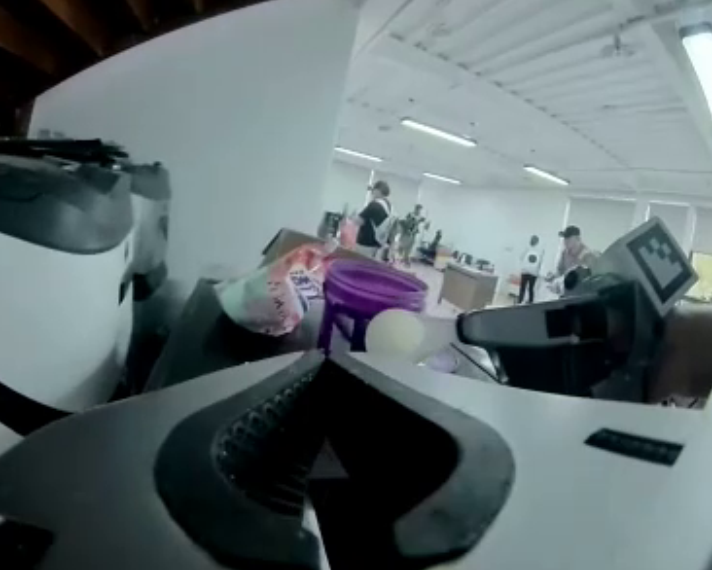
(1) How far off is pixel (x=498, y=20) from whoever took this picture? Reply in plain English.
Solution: The scene depth at pixel (x=498, y=20) is 1.45m.
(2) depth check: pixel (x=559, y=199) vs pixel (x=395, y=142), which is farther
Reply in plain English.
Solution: Of pixel (x=559, y=199) and pixel (x=395, y=142), the one with the larger depth is pixel (x=559, y=199).
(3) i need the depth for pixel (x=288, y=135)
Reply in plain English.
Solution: Measured from the camera, pixel (x=288, y=135) is 1.42m away.
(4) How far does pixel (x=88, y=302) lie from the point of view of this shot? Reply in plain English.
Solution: Seen from the camera, pixel (x=88, y=302) lies at a depth of 0.36m.
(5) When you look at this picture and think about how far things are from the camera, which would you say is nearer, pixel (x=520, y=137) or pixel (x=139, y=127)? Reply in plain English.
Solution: When pixel (x=520, y=137) and pixel (x=139, y=127) are compared by distance to the camera, the closer is pixel (x=139, y=127).
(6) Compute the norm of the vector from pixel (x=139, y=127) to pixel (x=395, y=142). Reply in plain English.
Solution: Between pixel (x=139, y=127) and pixel (x=395, y=142), the distance is 3.81m.
